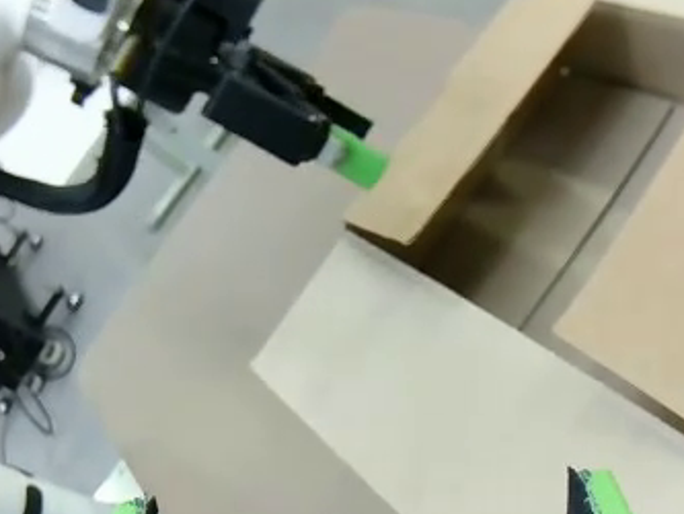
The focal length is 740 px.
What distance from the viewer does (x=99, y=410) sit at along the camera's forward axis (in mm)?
835

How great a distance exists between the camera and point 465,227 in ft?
2.109

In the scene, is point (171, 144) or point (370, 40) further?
point (171, 144)

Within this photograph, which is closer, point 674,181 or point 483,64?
point 674,181

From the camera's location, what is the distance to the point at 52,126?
1614 millimetres

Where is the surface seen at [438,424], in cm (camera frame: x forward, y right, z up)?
(44.0, 5.8, -10.0)

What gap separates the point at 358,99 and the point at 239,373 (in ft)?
1.093

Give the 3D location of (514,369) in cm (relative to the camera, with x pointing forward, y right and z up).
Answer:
(42.9, 10.2, -6.5)

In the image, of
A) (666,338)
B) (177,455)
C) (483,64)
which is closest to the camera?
(666,338)

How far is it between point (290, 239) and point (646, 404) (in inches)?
18.36

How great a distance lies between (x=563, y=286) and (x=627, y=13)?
215 mm

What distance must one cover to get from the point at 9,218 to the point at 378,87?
338.0 centimetres

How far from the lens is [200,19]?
1.294 ft

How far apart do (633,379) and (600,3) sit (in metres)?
0.321

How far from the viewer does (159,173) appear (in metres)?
2.988

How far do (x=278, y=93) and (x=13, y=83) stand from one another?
0.164 meters

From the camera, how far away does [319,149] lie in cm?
38.7

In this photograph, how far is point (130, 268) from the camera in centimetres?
273.5

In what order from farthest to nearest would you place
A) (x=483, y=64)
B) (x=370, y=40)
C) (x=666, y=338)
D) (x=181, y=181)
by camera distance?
(x=181, y=181) > (x=370, y=40) > (x=483, y=64) > (x=666, y=338)

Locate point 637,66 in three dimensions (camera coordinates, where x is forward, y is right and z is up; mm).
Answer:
(575, 242, 160)

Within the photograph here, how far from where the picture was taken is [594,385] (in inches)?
15.37

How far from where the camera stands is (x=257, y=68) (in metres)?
0.413

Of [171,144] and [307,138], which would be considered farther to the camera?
[171,144]
